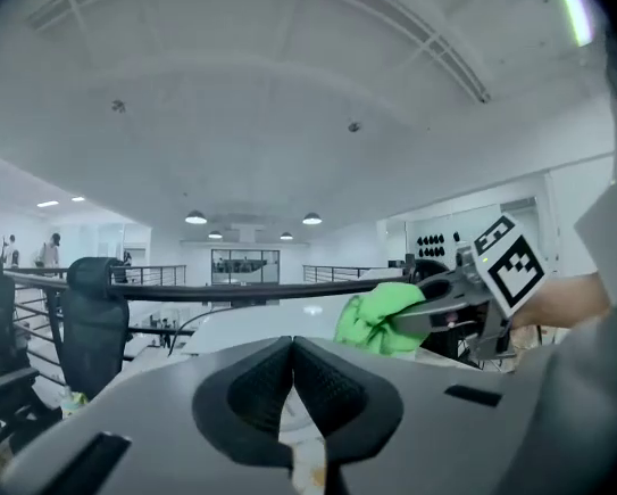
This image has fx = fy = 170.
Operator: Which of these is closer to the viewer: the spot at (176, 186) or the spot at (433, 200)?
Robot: the spot at (433, 200)
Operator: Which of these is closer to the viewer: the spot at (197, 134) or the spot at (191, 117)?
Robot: the spot at (191, 117)
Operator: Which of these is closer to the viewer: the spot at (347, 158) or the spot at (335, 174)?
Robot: the spot at (347, 158)
